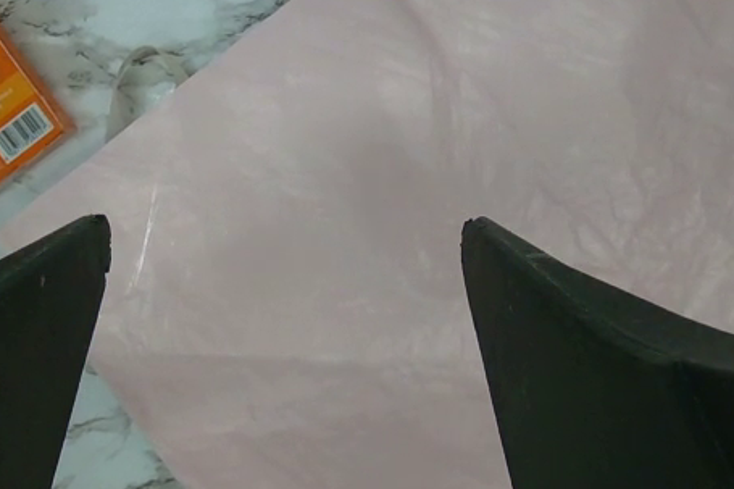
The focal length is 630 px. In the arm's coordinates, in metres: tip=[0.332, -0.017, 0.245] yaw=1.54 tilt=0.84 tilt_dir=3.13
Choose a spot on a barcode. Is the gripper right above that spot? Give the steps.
Barcode: pixel (31, 126)
Going straight down, the gripper lands at: (307, 170)
Gap right in the picture ≈ -0.156 m
Gap up in the picture ≈ 0.026 m
Picture right, in the arm's axes = (cos(yaw), sin(yaw)) = (cos(1.54), sin(1.54)) = (0.031, 1.000)
Picture up, in the arm's axes = (-sin(yaw), cos(yaw)) = (-1.000, 0.031)
Move = gap right * picture right + gap up * picture up = -0.156 * (0.031, 1.000) + 0.026 * (-1.000, 0.031) = (-0.031, -0.155) m
Target = tip + move = (0.332, -0.017) + (-0.031, -0.155) = (0.301, -0.172) m
Distance to move = sqrt((-0.031)^2 + (-0.155)^2) = 0.158 m
Lined up (within 0.02 m)? 0.158 >= 0.02, so no
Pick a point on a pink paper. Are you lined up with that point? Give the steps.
Pink paper: pixel (571, 54)
Going straight down, the gripper lands at: (307, 170)
Gap right in the picture ≈ 0.153 m
Gap up in the picture ≈ 0.068 m
Picture right, in the arm's axes = (cos(yaw), sin(yaw)) = (cos(1.54), sin(1.54)) = (0.031, 1.000)
Picture up, in the arm's axes = (-sin(yaw), cos(yaw)) = (-1.000, 0.031)
Move = gap right * picture right + gap up * picture up = 0.153 * (0.031, 1.000) + 0.068 * (-1.000, 0.031) = (-0.063, 0.155) m
Target = tip + move = (0.332, -0.017) + (-0.063, 0.155) = (0.269, 0.138) m
Distance to move = sqrt((-0.063)^2 + 0.155^2) = 0.167 m
Lined up (within 0.02 m)? 0.167 >= 0.02, so no
